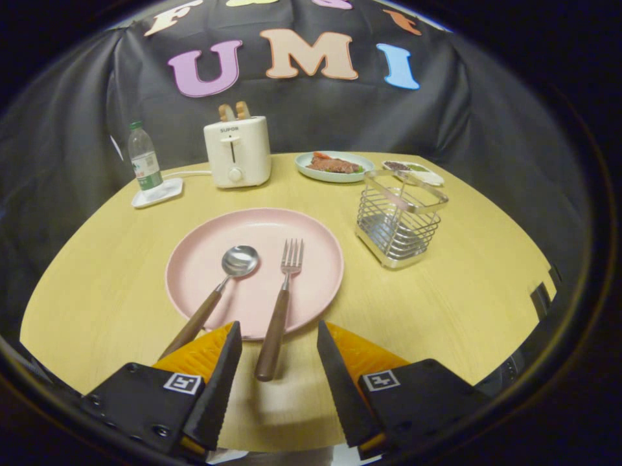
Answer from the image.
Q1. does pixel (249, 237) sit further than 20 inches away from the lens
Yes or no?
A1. no

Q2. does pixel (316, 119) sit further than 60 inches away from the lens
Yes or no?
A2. no

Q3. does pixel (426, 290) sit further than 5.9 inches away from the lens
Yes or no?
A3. yes

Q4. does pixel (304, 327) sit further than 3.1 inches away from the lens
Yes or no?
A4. yes

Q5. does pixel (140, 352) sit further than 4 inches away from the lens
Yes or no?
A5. yes

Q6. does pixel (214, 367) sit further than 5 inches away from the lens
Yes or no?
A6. no

